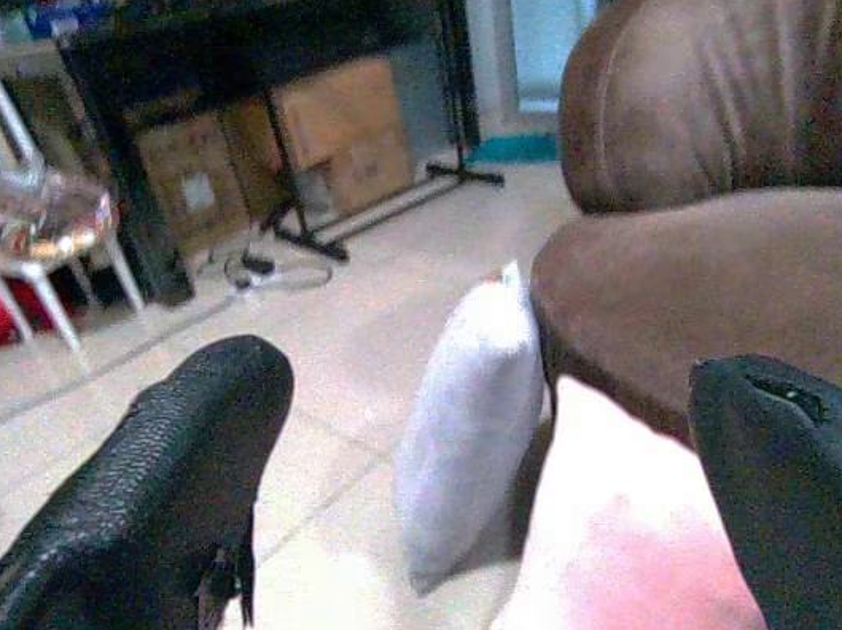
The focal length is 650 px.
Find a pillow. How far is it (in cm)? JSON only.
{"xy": [476, 414], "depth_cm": 79.2}
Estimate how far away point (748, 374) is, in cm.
9.1
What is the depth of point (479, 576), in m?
0.915
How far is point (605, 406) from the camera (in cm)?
67.6
